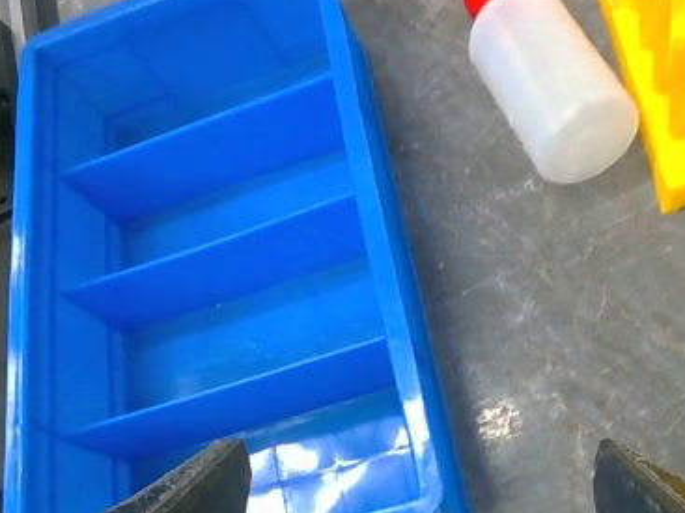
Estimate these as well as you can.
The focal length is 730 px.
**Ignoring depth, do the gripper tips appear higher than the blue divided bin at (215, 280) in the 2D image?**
No

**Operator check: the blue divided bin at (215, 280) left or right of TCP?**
Left

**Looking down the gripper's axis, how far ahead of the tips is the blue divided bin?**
22.1 cm

